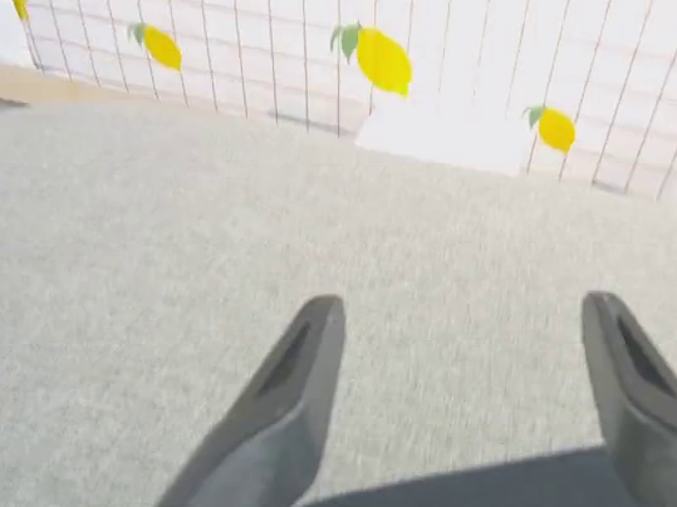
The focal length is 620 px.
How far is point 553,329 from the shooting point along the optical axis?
268 millimetres

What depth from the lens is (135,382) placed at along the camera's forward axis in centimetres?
25.0

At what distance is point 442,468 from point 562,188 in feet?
0.716

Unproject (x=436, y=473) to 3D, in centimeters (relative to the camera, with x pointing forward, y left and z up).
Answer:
(21.4, -3.4, -7.8)

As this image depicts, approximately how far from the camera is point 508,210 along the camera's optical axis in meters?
0.347

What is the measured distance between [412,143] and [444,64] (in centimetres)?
12.1

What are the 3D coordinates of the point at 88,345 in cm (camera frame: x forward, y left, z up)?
(26.7, 10.1, -3.7)

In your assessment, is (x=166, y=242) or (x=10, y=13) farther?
(x=10, y=13)

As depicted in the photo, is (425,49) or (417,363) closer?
(417,363)

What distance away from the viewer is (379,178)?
0.370 metres

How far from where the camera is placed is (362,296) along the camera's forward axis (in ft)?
0.936

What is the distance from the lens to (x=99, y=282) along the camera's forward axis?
0.975 ft

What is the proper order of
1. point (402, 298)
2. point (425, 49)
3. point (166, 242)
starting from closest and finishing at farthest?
point (402, 298)
point (166, 242)
point (425, 49)

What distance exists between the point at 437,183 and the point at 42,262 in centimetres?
20.9

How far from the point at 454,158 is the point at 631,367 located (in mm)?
740

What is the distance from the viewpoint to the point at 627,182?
0.852 m

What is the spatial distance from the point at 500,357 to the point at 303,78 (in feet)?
2.454

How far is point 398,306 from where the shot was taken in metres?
0.280

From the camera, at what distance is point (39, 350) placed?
0.266 meters

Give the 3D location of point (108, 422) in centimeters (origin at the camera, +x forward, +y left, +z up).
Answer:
(23.6, 8.3, -6.1)

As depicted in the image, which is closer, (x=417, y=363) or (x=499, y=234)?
(x=417, y=363)

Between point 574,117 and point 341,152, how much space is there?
55.1 centimetres

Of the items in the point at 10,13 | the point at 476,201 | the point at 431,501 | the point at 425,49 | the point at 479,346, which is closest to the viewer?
the point at 431,501
